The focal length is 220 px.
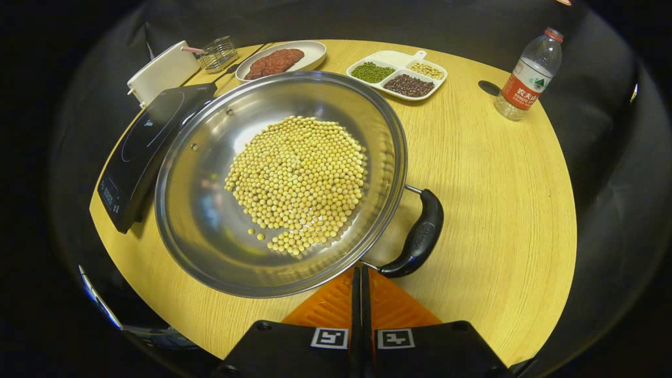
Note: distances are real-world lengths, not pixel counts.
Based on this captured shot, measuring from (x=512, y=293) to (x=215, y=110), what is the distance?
443 millimetres

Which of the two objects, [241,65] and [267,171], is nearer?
[267,171]

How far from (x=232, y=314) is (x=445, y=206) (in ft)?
0.923

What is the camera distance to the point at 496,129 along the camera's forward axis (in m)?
0.245

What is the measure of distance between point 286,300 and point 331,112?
0.243 meters

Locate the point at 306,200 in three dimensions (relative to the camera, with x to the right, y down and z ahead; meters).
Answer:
(-0.030, 0.014, 0.213)

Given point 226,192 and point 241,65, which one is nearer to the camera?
point 226,192

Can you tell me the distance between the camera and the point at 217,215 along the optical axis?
0.701 feet

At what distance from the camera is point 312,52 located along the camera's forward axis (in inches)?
15.55

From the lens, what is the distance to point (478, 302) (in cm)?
15.0

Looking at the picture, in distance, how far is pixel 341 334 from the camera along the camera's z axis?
66mm

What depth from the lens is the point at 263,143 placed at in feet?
0.820

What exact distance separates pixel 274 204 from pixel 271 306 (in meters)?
0.125

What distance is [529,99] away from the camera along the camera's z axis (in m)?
0.192

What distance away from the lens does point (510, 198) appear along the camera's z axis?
0.638 feet

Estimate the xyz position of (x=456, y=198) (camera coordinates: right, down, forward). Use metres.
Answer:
(0.134, 0.013, 0.208)

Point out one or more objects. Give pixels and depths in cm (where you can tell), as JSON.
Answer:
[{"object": "wooden table", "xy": [498, 204], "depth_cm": 19.5}, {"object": "cooktop", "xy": [139, 145]}, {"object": "pot", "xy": [204, 217], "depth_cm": 20.7}, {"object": "bottle", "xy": [527, 83], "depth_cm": 17.4}]

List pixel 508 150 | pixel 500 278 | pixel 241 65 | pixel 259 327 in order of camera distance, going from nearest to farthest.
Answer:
pixel 259 327, pixel 500 278, pixel 508 150, pixel 241 65
